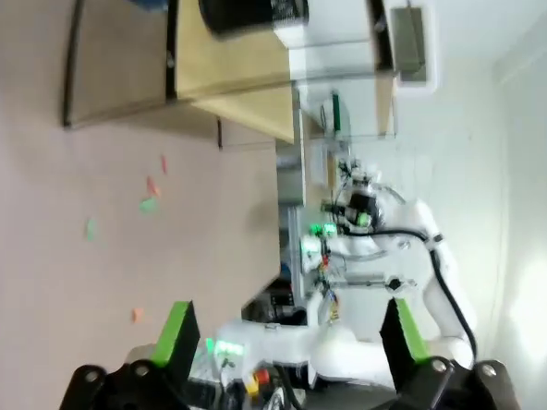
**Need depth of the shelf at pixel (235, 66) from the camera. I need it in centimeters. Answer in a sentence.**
The shelf at pixel (235, 66) lies at roughly 39.3 centimeters from the camera.

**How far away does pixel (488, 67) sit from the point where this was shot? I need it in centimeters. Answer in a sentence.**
Measured from the camera, pixel (488, 67) is 332.9 centimeters away.

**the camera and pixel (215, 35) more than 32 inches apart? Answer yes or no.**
no

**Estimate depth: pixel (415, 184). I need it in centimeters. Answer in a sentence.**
The camera is separated from pixel (415, 184) by 358.1 centimeters.

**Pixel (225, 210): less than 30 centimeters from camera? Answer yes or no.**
no

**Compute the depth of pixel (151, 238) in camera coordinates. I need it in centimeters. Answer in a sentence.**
Pixel (151, 238) is at a depth of 49.4 centimeters.

